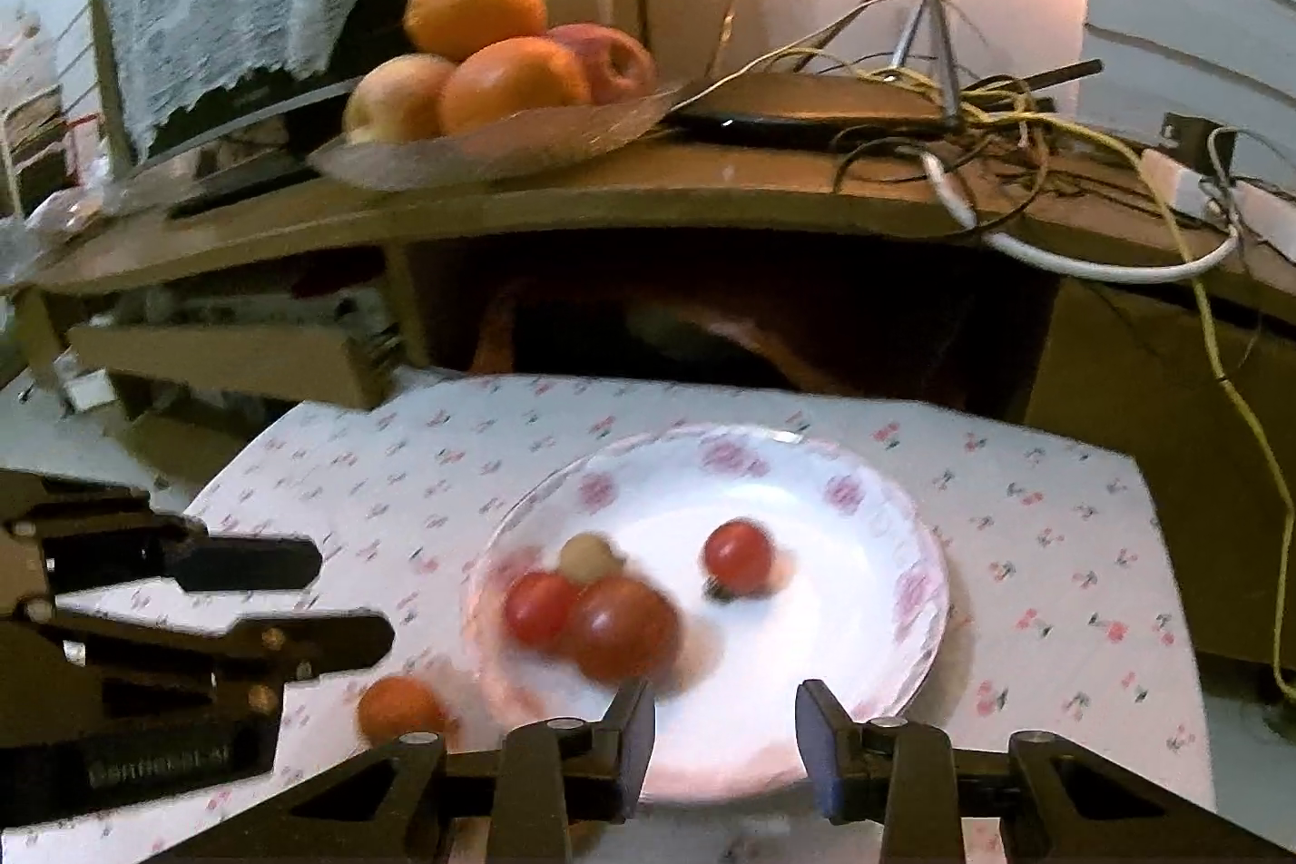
> How far is the cloth-covered table at (1072, 544) from where the picture was taken? Report lengths in cm. Leave out the unit.
29.6
> Range to the smaller cherry tomato at (541, 610)? Report lengths in cm. Leave out the unit.
24.3
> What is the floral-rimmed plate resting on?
The table with the patterned covering
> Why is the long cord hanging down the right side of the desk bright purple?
It isn't purple; the cord hanging down on the right is yellow.
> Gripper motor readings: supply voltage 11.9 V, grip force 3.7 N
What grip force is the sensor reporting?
3.7 N
> Determine whether the lone cherry tomato at (738, 555) is narrower than 1 cm. True or false?
False
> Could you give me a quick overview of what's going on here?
A robot's gripper reaches over a small table with a patterned covering, where a floral-rimmed plate holds some small round fruits. Behind it is a wooden desk with a bowl of larger fruit and a tangle of cables. Another dark mechanical gripper comes in from the left.
